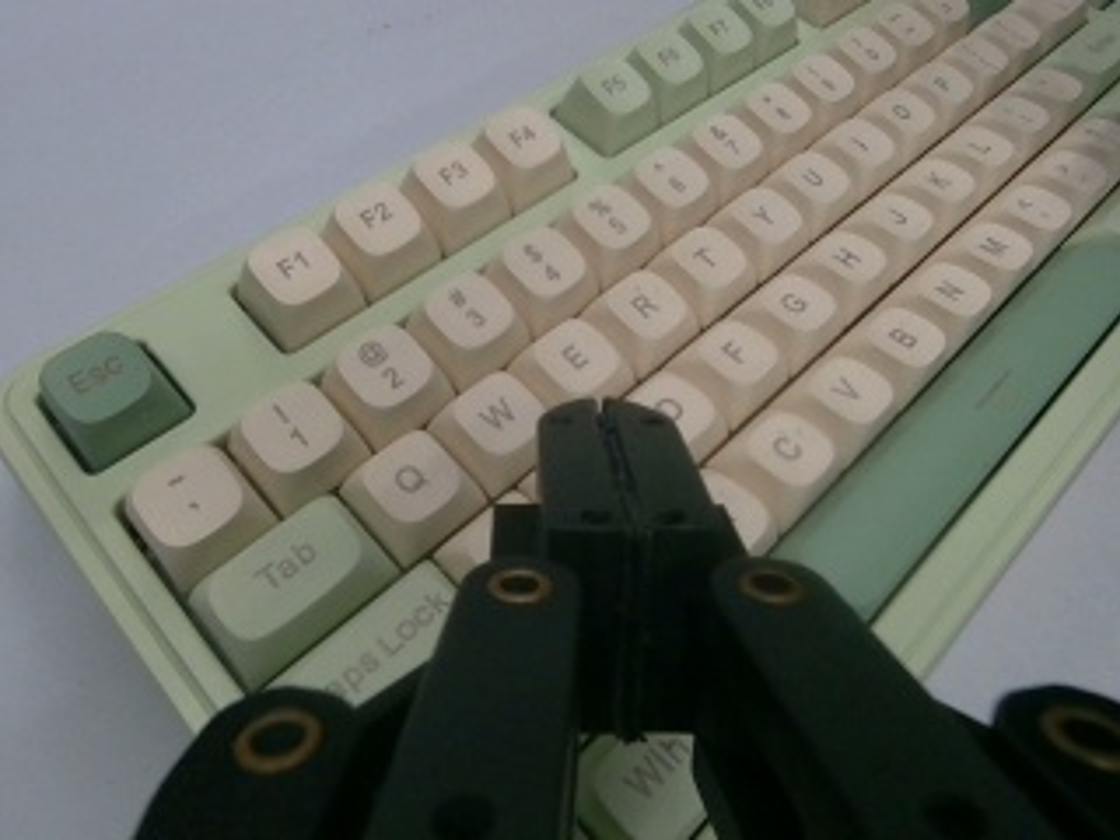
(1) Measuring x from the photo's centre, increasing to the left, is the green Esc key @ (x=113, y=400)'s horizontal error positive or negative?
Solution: positive
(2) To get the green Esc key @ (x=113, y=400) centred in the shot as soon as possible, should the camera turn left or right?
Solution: left
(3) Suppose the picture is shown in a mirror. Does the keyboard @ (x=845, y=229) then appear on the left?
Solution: yes
